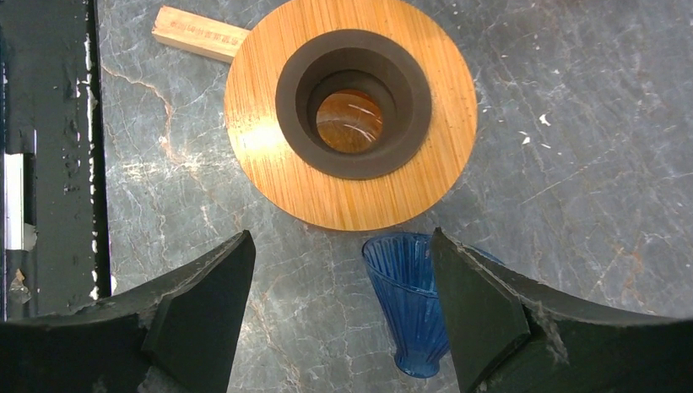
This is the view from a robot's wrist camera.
Question: Range to point [219, 199]?
Options: 0.18 meters | 0.27 meters | 0.12 meters
Answer: 0.27 meters

Question: camera to point [399, 171] distance pls
Options: 0.35 meters | 0.14 meters | 0.22 meters
Answer: 0.14 meters

Question: What's the z-distance of point [116, 290] from the camera?
Options: 0.26 meters | 0.16 meters
Answer: 0.26 meters

